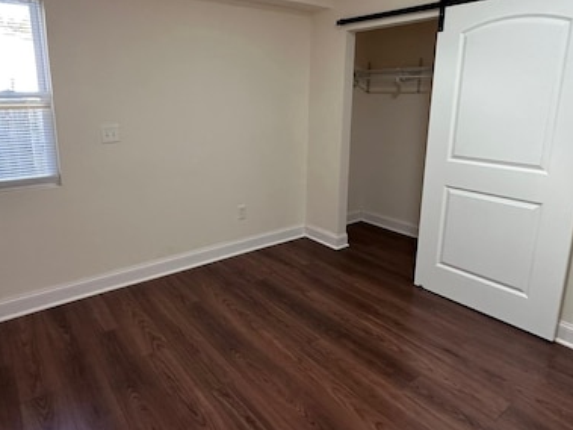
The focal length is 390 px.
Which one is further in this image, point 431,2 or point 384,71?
point 384,71

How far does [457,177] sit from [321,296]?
124cm

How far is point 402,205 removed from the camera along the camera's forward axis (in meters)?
4.18

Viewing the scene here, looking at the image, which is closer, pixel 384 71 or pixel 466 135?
pixel 466 135

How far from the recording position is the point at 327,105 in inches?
138

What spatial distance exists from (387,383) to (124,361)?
4.49 ft

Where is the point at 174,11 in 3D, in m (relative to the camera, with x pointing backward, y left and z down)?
(-2.64, 0.81, -1.47)

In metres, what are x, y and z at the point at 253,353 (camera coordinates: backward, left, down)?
(-2.25, 0.20, 0.75)

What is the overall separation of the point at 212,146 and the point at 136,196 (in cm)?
72

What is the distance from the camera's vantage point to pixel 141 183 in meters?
2.82

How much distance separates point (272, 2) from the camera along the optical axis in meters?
3.01

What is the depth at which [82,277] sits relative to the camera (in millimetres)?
2705

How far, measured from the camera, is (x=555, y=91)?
219 cm

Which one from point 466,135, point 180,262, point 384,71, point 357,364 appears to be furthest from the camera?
point 384,71

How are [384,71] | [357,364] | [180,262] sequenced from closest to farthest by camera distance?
[357,364] → [180,262] → [384,71]

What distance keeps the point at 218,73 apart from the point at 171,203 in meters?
1.10

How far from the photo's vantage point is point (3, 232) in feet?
7.59

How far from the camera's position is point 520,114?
2337 mm

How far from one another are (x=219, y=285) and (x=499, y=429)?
6.08 feet

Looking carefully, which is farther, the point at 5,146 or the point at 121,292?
the point at 121,292

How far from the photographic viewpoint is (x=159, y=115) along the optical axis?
2769mm

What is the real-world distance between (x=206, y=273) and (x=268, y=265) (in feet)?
1.71

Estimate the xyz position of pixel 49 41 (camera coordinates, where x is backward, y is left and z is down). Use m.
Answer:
(-2.19, 1.44, -1.05)
